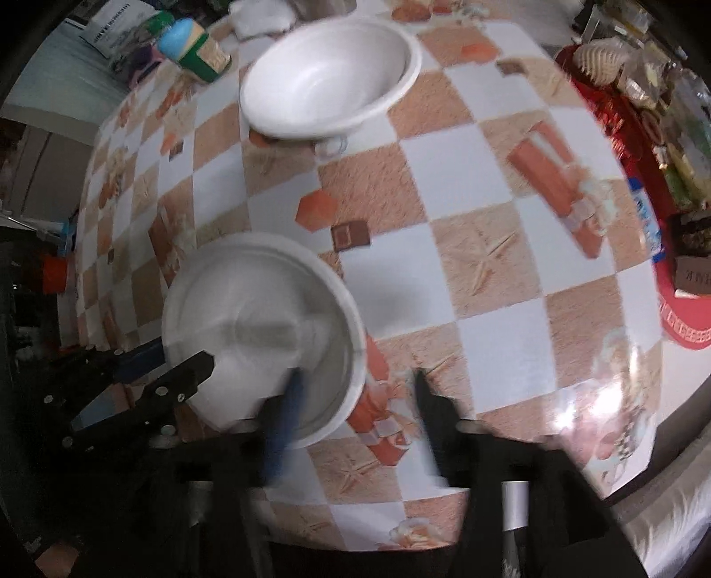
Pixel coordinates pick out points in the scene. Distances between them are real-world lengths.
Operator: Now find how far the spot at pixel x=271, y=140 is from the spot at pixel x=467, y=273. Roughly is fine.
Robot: 188 millimetres.
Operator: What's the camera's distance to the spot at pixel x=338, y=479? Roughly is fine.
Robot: 184 millimetres.
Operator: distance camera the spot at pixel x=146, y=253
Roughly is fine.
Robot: 233 millimetres.
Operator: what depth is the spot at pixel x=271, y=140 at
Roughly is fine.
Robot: 194 millimetres.
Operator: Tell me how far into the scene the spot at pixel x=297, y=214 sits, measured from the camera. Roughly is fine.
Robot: 188 millimetres.
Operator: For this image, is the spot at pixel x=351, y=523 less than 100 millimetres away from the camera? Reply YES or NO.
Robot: NO.
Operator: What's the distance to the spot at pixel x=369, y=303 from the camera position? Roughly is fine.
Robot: 177 millimetres.
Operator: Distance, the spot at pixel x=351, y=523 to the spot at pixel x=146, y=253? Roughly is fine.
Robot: 340 millimetres.
